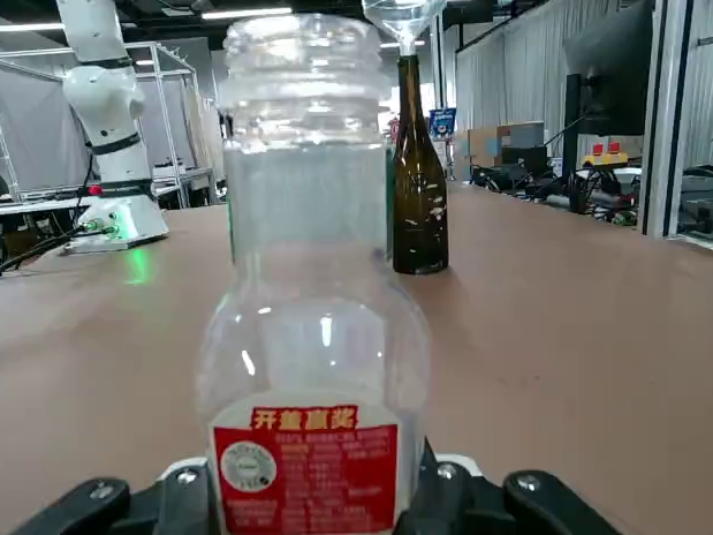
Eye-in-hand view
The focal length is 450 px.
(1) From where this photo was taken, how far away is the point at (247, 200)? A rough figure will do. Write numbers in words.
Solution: ten centimetres
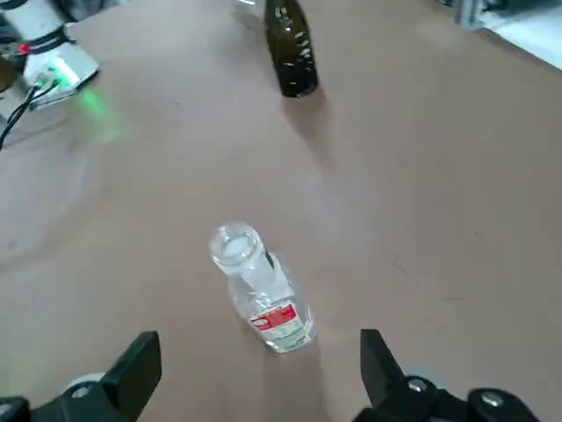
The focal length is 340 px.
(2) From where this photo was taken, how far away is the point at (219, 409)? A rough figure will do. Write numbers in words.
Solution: thirty-eight centimetres
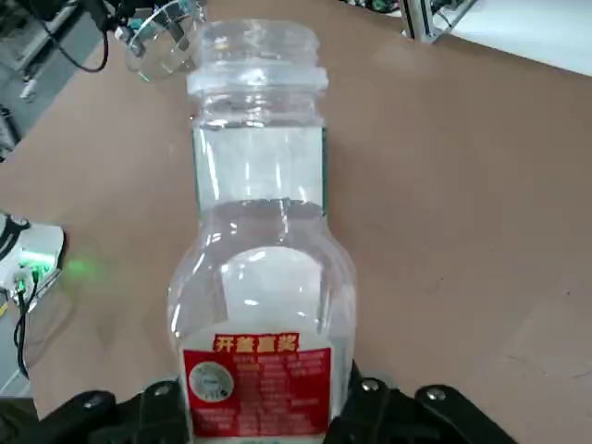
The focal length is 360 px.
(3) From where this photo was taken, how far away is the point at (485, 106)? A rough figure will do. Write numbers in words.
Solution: sixty centimetres
